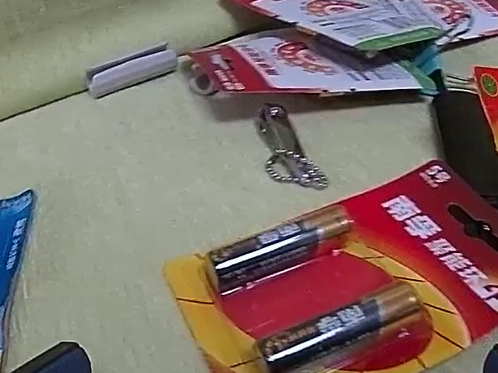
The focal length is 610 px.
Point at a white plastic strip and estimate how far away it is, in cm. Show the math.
Pixel: (131, 68)
Opposite edges: (86, 86), (176, 54)
Apparent span = √((176 - 86)² + (86 - 54)²) = 96 px
Real span ≈ 4.9 cm
Depth = focal length × real span / apparent span = 610 × 4.9 / 96 = 31.1 cm
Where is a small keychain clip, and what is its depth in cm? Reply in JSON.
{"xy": [280, 144], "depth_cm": 25.3}
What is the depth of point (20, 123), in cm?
28.5
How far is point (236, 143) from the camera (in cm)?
26.0
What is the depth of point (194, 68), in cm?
29.0
